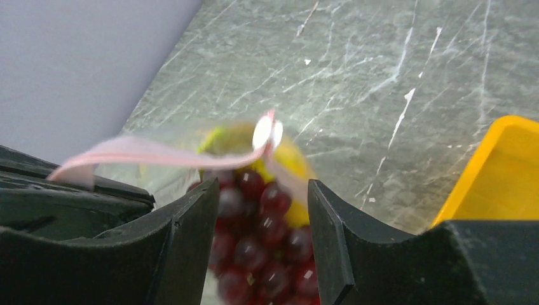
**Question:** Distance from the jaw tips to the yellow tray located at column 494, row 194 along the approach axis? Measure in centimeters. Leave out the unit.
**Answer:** 8.7

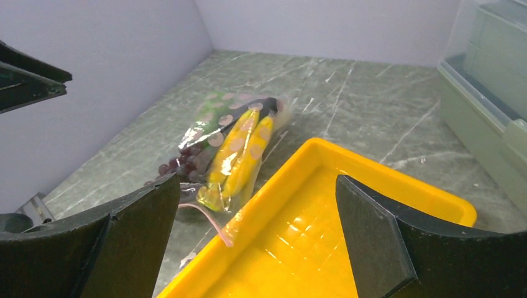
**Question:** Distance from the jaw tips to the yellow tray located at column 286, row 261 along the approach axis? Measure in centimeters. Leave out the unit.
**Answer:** 4.4

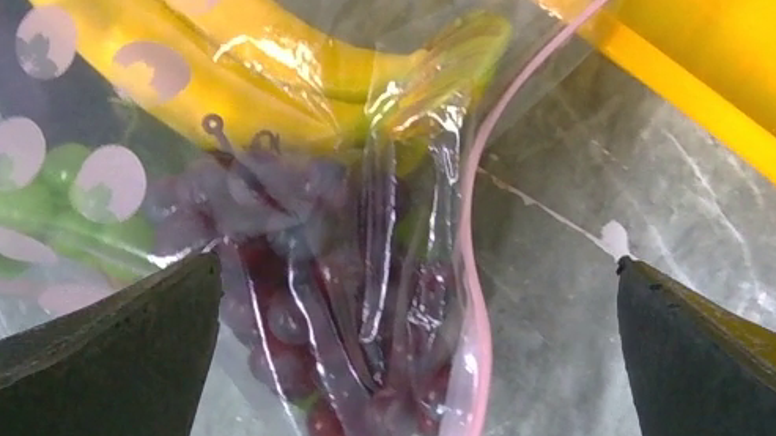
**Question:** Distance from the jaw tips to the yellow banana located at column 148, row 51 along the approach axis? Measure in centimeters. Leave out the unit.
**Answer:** 9.9

